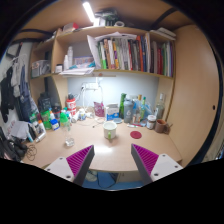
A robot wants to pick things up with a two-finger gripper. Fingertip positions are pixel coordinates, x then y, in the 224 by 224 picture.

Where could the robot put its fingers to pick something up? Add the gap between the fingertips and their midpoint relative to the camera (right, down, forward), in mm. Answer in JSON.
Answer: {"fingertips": [[57, 118], [69, 119]], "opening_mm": 83, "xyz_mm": [-278, 40, 442]}

